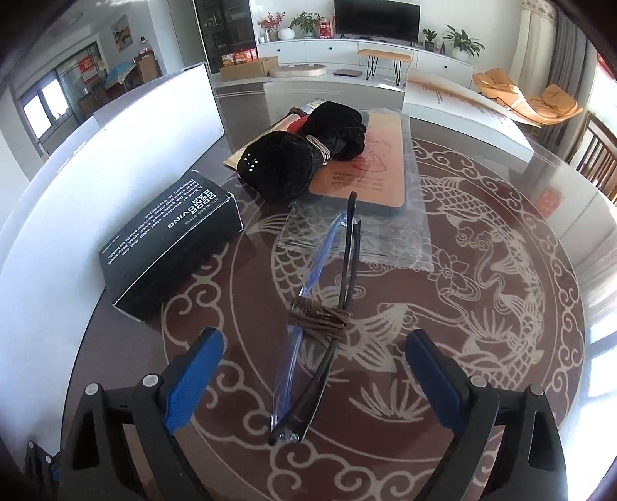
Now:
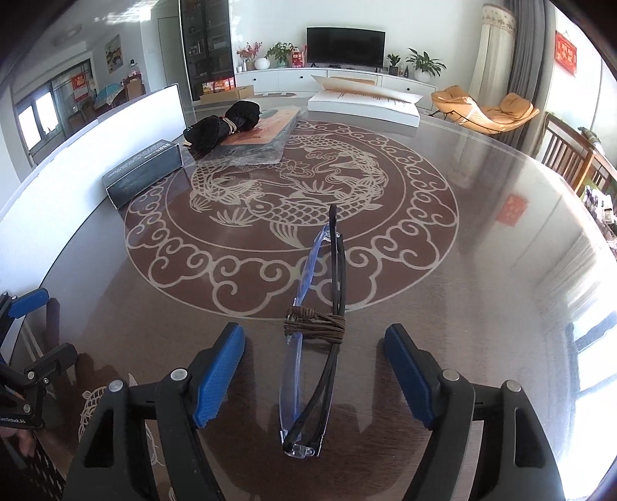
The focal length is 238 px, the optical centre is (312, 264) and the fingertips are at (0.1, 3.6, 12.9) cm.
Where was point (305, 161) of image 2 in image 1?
[460, 255]
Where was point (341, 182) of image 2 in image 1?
[510, 311]
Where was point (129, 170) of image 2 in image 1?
[146, 259]
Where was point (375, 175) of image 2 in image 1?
[534, 289]
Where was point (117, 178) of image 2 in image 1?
[128, 277]
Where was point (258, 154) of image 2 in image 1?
[391, 233]
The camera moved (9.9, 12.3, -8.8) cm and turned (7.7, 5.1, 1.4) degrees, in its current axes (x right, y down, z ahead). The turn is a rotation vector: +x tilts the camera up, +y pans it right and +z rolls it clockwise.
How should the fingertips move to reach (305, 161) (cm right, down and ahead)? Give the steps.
Match in image 1: (460, 255)
Lens distortion: too large to triangulate
Estimated depth ≈ 24.0 cm
Right of the camera ≈ -0.8 cm
Down from the camera ≈ -11.1 cm
From the fingertips = (right, down, depth) − fingertips = (-0.8, -11.1, 24.0) − (0.1, 3.6, 12.9) = (-0.9, -14.7, 11.1) cm
Between the fingers? no
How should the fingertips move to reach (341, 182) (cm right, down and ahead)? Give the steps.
Match in image 1: (510, 311)
Lens distortion: too large to triangulate
Estimated depth ≈ 21.4 cm
Right of the camera ≈ 2.7 cm
Down from the camera ≈ -7.7 cm
From the fingertips = (right, down, depth) − fingertips = (2.7, -7.7, 21.4) − (0.1, 3.6, 12.9) = (2.6, -11.3, 8.5) cm
Between the fingers? no
